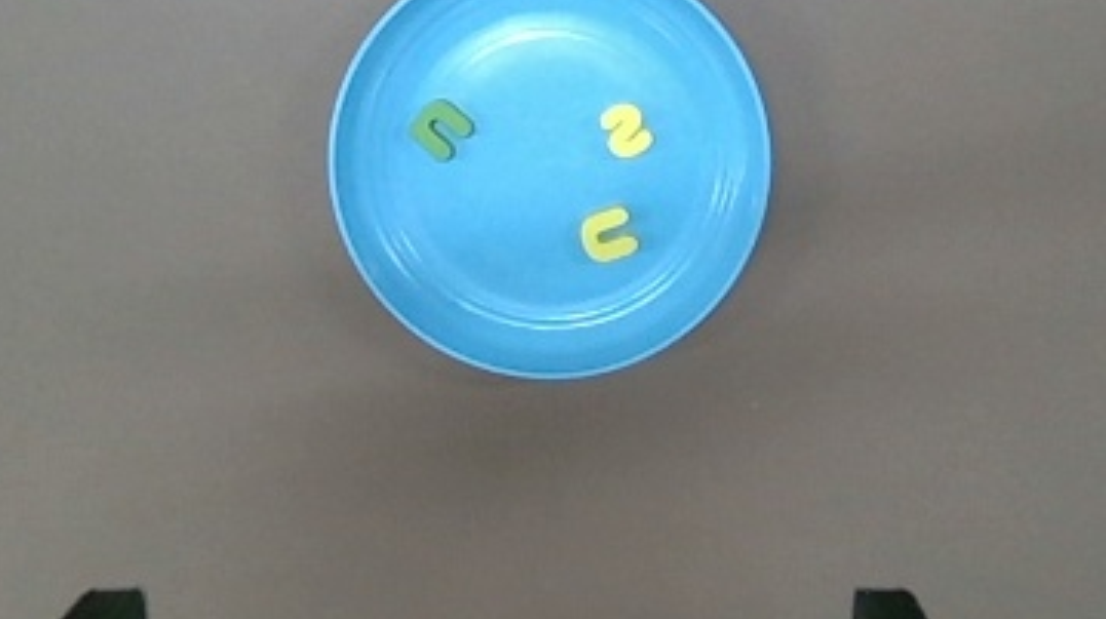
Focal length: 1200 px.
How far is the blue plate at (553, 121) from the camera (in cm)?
53.8
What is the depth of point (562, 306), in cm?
56.0
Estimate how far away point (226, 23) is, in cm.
54.8
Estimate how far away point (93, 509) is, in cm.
58.1
